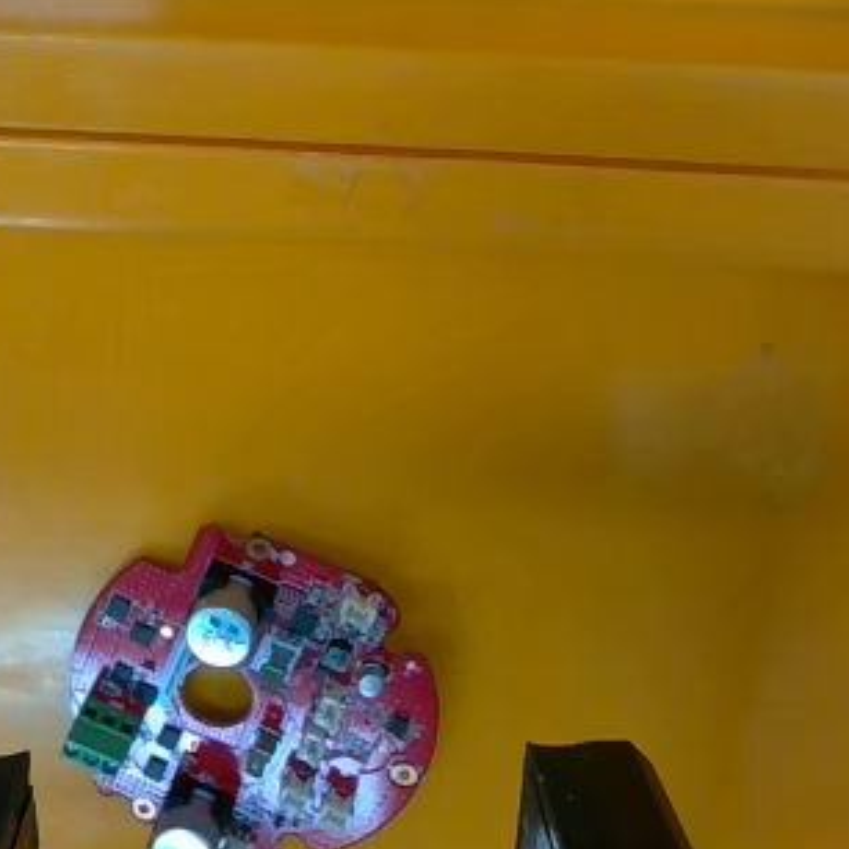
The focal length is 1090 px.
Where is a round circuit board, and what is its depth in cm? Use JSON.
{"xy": [322, 717], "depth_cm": 26.2}
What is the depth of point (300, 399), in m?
0.252
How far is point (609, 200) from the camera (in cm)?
17.0
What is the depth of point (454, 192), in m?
0.169
